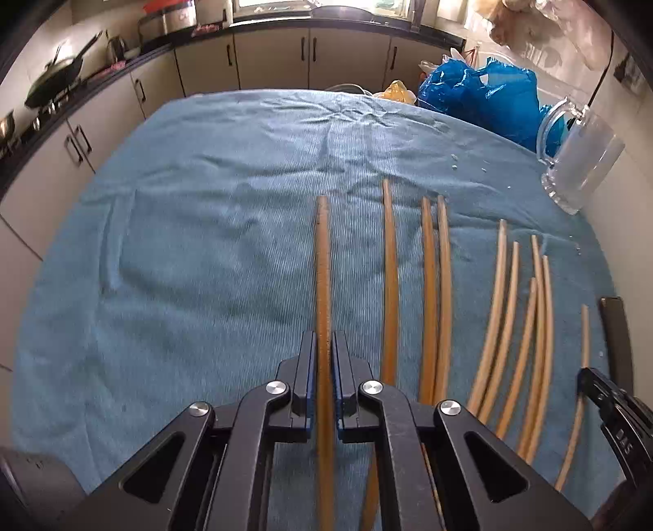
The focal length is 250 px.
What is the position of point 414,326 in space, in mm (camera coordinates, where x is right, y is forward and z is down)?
(52, 137, 31)

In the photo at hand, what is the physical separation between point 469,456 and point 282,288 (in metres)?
0.12

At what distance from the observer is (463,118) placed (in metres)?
0.43

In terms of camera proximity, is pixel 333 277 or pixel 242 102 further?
pixel 242 102

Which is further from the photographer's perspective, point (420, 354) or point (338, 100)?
point (338, 100)

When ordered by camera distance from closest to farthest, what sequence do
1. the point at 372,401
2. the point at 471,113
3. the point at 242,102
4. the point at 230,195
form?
the point at 372,401
the point at 230,195
the point at 242,102
the point at 471,113

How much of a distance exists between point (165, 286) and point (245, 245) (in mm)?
60

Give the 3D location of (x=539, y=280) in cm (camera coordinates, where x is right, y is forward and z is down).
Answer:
(18.2, 15.4, 0.6)

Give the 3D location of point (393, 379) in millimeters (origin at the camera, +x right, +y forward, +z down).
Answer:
(36, 120, 56)

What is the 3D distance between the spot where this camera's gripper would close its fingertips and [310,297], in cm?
2.5

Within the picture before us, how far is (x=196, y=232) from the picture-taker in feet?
0.52

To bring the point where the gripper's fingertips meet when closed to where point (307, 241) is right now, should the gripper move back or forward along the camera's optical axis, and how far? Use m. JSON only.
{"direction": "forward", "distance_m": 0.029}

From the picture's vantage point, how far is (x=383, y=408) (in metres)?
0.07

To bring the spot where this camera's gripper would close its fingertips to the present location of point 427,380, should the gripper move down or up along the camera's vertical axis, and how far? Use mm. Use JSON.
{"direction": "down", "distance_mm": 23}

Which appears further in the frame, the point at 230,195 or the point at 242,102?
the point at 242,102

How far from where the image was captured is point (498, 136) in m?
0.28

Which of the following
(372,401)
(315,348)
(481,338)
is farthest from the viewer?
(481,338)

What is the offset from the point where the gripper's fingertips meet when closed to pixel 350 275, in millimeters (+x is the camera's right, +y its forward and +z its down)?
(16, 19, -33)

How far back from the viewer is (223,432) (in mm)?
62

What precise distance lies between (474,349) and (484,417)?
1.73 inches

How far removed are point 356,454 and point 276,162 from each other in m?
0.22

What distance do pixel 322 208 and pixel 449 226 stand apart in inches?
3.91

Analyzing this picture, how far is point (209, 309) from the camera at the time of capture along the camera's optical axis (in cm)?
13.4

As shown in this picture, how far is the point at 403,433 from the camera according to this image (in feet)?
0.18

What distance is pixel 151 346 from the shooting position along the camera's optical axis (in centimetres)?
11.9

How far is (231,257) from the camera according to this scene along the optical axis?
15.1 centimetres

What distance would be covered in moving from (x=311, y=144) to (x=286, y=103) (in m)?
0.11
